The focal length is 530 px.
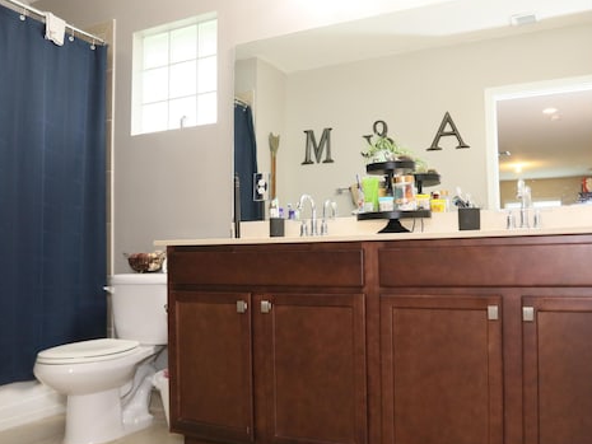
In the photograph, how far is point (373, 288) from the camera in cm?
184

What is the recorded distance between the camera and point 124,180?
3.25m

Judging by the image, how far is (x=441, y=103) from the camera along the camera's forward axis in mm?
2299

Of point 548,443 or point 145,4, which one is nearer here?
point 548,443

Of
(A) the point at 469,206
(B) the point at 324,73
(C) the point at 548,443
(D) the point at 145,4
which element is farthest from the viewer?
(D) the point at 145,4

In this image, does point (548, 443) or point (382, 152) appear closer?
point (548, 443)

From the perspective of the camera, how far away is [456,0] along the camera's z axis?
2.26 metres

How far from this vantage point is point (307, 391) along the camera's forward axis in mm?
1932

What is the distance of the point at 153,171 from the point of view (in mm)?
3138

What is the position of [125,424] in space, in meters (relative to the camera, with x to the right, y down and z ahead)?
(-0.82, 0.98, 2.63)

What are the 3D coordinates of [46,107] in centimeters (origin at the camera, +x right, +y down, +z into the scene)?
(-131, -60, 296)

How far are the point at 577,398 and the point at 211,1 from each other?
260cm

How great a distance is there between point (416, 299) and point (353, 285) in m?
0.24

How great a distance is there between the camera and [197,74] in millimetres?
3202

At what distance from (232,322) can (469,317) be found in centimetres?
93

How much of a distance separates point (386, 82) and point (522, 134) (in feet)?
2.16

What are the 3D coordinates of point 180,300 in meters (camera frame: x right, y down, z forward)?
(-0.48, 0.33, 2.28)

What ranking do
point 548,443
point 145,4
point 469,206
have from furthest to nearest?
1. point 145,4
2. point 469,206
3. point 548,443

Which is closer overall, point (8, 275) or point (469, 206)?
point (469, 206)

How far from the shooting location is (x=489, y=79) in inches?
87.0

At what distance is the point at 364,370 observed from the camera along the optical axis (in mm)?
1828

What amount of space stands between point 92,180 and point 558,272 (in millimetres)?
2559

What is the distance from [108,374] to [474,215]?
1.72m
